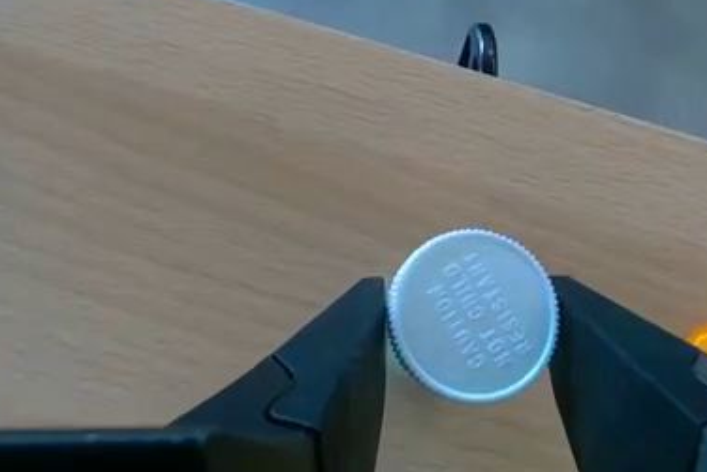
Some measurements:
<question>With x increasing rightward, is the step dx from the white-capped bottle seen at (474,314) to the image centre positive?</question>
<answer>no</answer>
<question>If the image were cropped to keep only x >= width / 2, would the white-capped bottle seen at (474,314) be cut out?</question>
<answer>no</answer>
